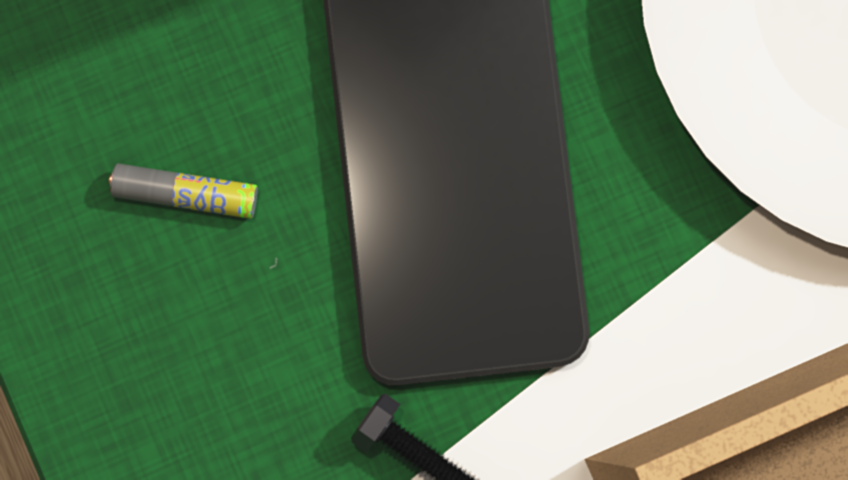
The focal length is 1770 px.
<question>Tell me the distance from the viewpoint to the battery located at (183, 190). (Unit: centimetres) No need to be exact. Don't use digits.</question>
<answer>fifty-four centimetres</answer>
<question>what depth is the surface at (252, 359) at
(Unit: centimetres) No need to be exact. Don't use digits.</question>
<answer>fifty-five centimetres</answer>
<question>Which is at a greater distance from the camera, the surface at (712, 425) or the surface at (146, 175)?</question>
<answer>the surface at (146, 175)</answer>
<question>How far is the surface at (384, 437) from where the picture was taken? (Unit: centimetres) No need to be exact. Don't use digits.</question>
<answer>fifty-three centimetres</answer>
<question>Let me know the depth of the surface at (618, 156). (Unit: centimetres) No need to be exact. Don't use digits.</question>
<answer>fifty-five centimetres</answer>
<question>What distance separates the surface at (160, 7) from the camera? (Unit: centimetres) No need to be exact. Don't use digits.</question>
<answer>fifty-six centimetres</answer>
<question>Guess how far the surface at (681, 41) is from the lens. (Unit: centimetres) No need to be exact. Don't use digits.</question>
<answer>fifty-four centimetres</answer>
